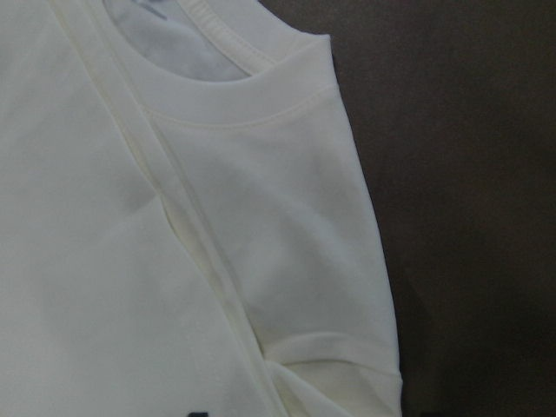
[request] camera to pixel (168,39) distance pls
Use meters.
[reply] 0.192 meters
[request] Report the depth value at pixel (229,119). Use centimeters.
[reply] 18.1 centimeters
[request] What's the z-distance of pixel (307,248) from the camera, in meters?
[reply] 0.166 meters
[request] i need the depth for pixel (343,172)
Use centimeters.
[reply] 16.5 centimeters
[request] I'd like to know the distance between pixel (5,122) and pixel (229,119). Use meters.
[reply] 0.130 meters
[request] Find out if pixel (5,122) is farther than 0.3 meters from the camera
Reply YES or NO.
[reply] NO
